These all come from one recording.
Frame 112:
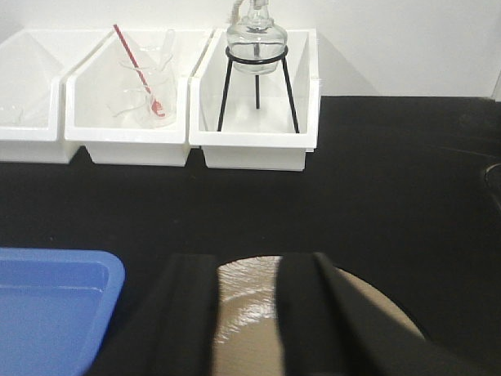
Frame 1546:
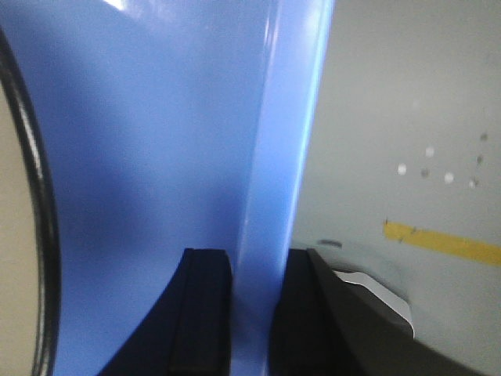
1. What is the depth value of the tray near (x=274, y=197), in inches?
about 3.9 inches
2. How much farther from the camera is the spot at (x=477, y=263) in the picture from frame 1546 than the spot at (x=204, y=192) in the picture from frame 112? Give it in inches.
17.8 inches
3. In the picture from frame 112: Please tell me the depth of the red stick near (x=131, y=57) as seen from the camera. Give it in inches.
about 23.7 inches
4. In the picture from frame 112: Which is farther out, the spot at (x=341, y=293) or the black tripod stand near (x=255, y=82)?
the black tripod stand near (x=255, y=82)
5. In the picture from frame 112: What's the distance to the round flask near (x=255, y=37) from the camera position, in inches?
about 19.6 inches
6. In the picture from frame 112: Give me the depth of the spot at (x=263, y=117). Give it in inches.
about 24.9 inches
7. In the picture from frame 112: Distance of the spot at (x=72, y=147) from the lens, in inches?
about 22.3 inches
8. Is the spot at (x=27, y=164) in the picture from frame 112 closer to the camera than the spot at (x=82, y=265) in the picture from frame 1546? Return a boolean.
false
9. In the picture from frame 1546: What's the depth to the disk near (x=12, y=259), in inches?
about 5.5 inches
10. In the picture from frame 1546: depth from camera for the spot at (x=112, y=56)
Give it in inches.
about 5.8 inches
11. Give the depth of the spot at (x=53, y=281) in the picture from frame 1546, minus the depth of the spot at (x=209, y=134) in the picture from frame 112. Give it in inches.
-15.1 inches
